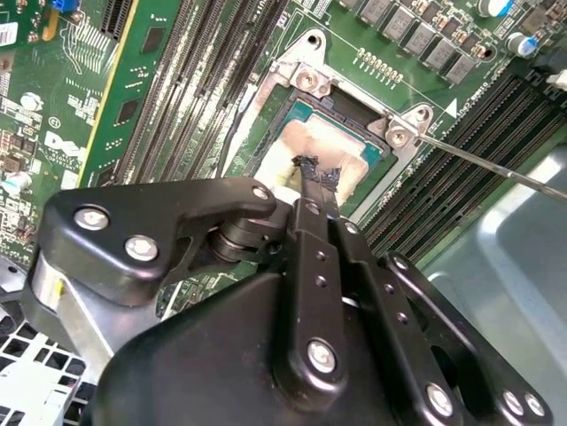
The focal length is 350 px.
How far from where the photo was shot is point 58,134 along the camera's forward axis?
0.526 feet

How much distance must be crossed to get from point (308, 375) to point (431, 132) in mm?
132

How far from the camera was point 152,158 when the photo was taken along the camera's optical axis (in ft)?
0.530

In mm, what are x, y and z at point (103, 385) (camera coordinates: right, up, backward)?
(-26, -25, -51)

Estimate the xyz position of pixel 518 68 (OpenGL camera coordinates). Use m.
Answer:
(0.092, 0.055, -0.135)

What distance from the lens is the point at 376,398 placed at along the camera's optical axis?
2.68 inches

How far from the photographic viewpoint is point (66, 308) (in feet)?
0.227

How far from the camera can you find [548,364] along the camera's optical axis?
0.410 feet

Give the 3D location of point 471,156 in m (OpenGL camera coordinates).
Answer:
(0.065, 0.019, -0.120)

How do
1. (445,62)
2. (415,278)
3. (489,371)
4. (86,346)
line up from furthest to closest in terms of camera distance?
(445,62) → (415,278) → (489,371) → (86,346)

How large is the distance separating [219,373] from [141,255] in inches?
1.07

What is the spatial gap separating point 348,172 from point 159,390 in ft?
0.412

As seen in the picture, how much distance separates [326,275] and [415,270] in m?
0.049

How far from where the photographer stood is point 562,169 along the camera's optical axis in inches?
6.19

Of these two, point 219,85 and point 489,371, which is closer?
point 489,371

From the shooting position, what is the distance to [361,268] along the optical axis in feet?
0.330

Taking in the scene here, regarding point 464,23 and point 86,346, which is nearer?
point 86,346

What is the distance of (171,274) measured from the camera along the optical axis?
0.096 metres

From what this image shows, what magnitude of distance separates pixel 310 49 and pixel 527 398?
5.11 inches

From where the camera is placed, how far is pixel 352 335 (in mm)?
81

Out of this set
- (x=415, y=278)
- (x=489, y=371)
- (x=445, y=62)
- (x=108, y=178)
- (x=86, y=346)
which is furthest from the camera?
(x=108, y=178)

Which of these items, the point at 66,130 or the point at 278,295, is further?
the point at 66,130

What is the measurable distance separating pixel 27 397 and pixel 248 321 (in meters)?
0.228
